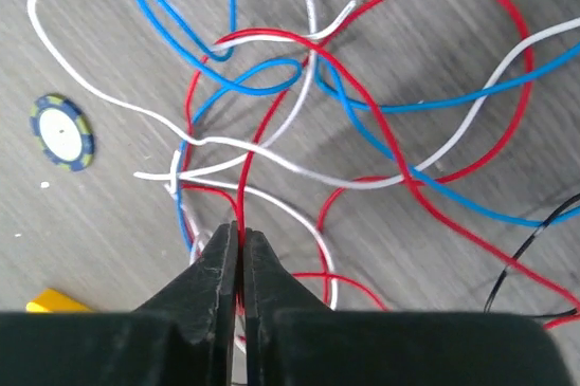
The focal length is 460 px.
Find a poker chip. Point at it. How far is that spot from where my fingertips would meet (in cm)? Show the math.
Where the fingertips would meet: pixel (239, 237), depth ~ 14.9 cm
Poker chip: pixel (60, 128), depth ~ 22.4 cm
Ahead = object depth - fingertip depth = 22.4 - 14.9 = 7.5 cm
Right of the fingertips ~ -8.9 cm
Down from the fingertips ~ -4.5 cm
Straight-line distance = sqrt(ahead**2 + right**2 + down**2) = sqrt(7.5**2 + (-8.9)**2 + (-4.5)**2) = 12.5 cm
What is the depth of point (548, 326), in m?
0.155
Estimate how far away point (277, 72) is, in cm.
16.1
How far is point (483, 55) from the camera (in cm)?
13.0
